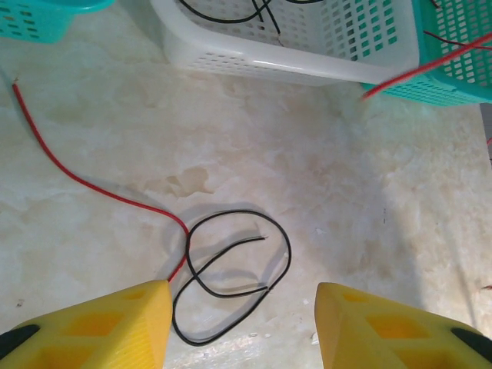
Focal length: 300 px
When adding a border on one side to centre the teal basket at pixel (38, 21), which side gets the border, right or left?
A) left B) right
A
A crop window starts centred on the image; to bring it closer to the white basket at pixel (332, 41), should it slide right or left?
A) right B) left
A
Which way should the white basket at pixel (332, 41) be pushed to move it toward the nearest side edge of the photo, left or right?
A) left B) right
B
